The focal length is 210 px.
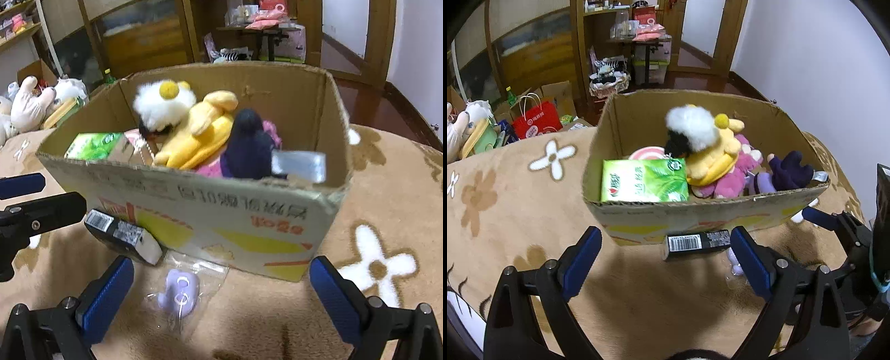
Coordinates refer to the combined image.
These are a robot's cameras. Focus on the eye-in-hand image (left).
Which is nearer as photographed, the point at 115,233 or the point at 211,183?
the point at 211,183

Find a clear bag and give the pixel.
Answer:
[178,291]

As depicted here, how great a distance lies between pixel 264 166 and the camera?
0.086 m

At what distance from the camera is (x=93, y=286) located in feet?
0.227

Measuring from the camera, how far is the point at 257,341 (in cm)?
11.8

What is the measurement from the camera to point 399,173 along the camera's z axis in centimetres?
19.1

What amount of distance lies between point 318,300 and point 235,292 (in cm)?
6.6

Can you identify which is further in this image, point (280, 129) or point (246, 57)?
point (246, 57)

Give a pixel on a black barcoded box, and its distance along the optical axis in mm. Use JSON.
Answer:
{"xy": [120, 233], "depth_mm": 145}

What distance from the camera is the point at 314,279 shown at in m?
0.095

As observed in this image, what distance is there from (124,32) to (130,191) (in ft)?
4.907

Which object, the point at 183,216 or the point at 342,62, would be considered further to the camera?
the point at 342,62

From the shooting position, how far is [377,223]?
158 mm

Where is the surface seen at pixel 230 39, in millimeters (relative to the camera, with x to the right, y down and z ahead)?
(53, -917, 1151)

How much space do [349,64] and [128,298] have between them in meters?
2.040

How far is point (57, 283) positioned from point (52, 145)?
150mm

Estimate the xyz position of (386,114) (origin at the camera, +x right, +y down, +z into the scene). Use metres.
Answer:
(1.187, -0.507, 1.127)

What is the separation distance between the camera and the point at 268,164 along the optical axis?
85 mm

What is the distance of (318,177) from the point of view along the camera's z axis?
0.071m

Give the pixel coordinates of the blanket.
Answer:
(410,243)
